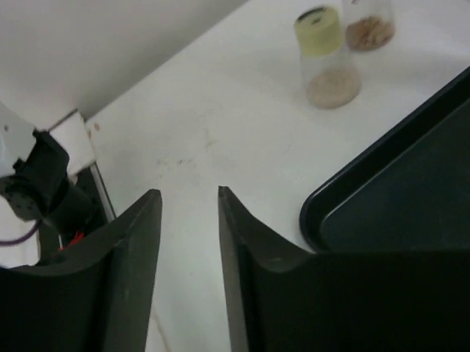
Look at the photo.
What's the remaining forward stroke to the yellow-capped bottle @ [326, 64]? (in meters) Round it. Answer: The forward distance from the fingertips along the gripper's axis to the yellow-capped bottle @ [326, 64] is 0.23 m.
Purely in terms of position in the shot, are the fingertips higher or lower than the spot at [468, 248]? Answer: The fingertips are higher in the shot.
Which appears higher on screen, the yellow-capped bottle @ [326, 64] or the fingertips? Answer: In the frame, the yellow-capped bottle @ [326, 64] appears higher than the fingertips.
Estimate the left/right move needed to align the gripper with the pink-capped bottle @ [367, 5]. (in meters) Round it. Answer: With respect to the gripper tips, the lateral displacement of the pink-capped bottle @ [367, 5] is 0.21 m right.
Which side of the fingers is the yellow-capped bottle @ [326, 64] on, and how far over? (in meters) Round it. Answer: Measured sideways from the fingers, the position of the yellow-capped bottle @ [326, 64] is 0.15 m right.
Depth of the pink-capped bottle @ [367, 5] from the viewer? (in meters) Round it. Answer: The distance from the camera to the pink-capped bottle @ [367, 5] is 0.40 m.
